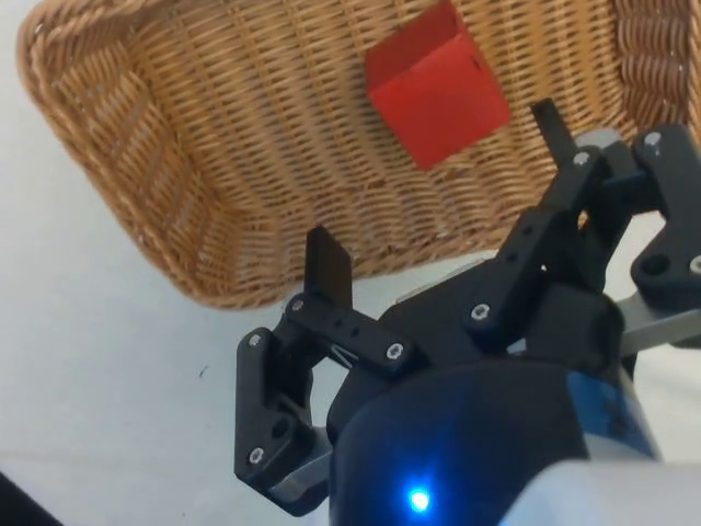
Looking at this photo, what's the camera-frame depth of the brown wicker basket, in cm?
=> 37.1
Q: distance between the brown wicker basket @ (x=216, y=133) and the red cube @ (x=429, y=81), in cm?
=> 13.4
